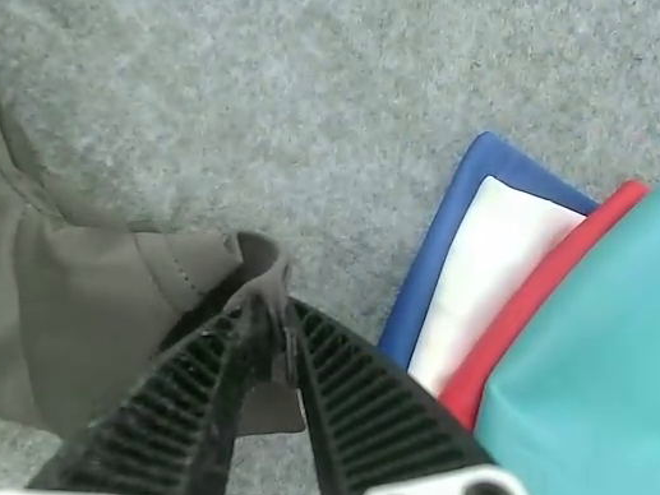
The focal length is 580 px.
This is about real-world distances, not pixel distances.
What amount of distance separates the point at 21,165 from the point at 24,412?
0.074 metres

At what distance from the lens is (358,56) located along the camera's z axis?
20.6 cm

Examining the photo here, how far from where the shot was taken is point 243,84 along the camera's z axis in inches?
7.65

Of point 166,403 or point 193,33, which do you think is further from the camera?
point 193,33

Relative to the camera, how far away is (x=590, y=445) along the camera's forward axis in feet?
0.578

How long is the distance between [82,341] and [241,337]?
2.68 inches

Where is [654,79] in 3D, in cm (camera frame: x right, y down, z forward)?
(13.5, -7.0, 24.7)

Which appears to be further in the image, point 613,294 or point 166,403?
point 613,294

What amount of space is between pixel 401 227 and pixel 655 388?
95 mm

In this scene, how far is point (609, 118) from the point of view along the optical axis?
24.2cm

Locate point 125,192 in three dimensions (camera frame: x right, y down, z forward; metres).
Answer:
(-0.066, -0.018, 0.186)

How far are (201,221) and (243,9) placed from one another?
7.2cm

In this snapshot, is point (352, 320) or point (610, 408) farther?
point (352, 320)

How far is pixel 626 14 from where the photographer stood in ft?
0.787

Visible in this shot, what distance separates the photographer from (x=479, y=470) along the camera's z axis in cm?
8.4

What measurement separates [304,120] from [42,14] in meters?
0.088

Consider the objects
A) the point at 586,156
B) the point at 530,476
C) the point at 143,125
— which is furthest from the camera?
the point at 586,156

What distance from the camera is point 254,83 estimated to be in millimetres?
196

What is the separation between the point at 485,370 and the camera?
0.591 ft

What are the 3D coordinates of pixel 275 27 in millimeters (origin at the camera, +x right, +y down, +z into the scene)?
(-19, -75, 196)

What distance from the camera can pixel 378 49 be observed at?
208 millimetres

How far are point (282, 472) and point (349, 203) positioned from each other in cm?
10.1

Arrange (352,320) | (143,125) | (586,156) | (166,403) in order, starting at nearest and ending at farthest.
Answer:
(166,403), (143,125), (352,320), (586,156)
